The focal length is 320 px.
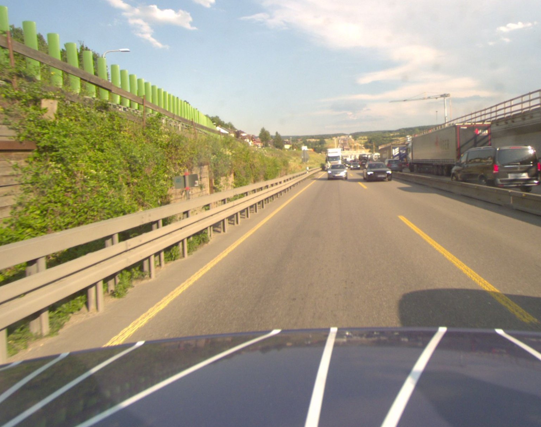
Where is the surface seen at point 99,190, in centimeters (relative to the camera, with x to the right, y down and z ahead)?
(-238, -38, 526)

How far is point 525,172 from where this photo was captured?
991cm

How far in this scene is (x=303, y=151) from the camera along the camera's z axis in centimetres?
3504

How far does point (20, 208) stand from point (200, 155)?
5407mm

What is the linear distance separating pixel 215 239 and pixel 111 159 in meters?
2.78

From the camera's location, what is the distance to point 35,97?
469cm

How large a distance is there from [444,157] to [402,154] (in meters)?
25.7

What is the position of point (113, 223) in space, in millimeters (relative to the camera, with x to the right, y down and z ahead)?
(-2122, 87, 5162)

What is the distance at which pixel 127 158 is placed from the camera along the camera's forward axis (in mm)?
6380

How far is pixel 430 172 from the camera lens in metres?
27.8

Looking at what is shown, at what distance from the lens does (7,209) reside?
14.9 feet

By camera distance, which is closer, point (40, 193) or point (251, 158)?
point (40, 193)

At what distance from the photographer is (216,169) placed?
1141cm

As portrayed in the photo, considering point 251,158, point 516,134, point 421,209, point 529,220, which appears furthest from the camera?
point 516,134

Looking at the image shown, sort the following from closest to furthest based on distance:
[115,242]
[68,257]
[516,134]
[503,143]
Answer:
[68,257], [115,242], [516,134], [503,143]

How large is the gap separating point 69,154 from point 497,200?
34.6 feet

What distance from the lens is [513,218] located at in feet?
24.7

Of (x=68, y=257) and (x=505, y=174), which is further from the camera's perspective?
(x=505, y=174)

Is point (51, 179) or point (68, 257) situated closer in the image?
point (68, 257)

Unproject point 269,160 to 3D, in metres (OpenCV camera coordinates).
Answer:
(0.14, -3.78, 22.91)

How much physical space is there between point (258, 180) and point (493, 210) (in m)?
11.3

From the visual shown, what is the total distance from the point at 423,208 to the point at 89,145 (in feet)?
30.3

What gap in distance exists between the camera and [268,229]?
8565mm
